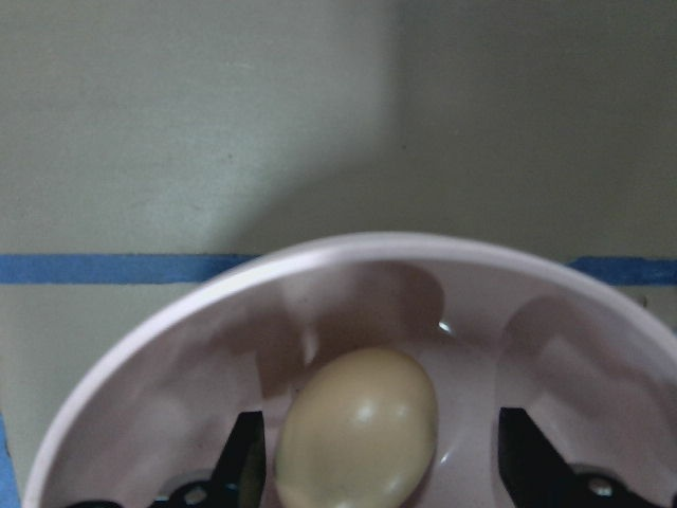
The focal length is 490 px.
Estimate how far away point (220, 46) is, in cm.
13.7
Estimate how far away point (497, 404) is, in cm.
15.7
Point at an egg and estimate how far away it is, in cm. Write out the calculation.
Position in the image: (358, 434)
Edges: (282, 428), (436, 428)
Span in pixels = 436 − 282 = 154 px
True span ≈ 4.3 cm
Distance from the camera = focal length × true span / span in pixels = 490 × 4.3 / 154 = 13.7 cm
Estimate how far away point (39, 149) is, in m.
0.14
